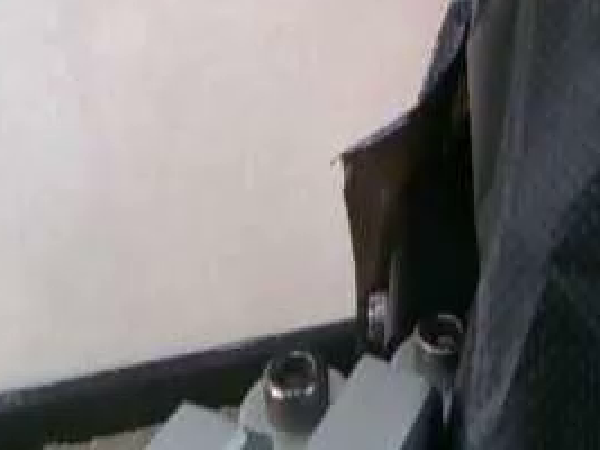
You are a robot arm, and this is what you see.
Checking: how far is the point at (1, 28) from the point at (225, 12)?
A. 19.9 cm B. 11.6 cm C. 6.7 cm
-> B
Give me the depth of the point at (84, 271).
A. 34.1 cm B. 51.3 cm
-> B
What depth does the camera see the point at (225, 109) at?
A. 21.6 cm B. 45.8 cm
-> B
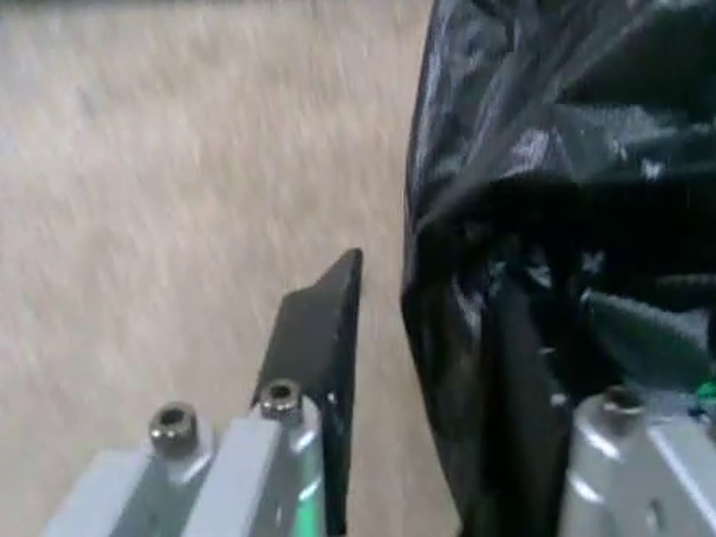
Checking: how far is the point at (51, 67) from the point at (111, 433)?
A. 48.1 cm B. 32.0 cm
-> B
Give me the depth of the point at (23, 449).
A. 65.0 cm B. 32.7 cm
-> B
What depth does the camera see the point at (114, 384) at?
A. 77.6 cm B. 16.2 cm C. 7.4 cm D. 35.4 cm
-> D
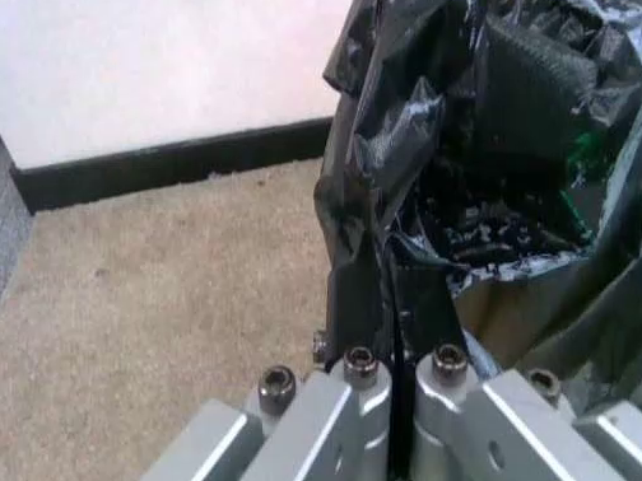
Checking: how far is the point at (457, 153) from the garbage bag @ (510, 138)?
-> 1.4 cm
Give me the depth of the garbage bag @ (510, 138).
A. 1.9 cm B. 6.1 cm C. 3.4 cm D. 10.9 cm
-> D
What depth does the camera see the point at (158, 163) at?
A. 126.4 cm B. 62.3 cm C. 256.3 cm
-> B
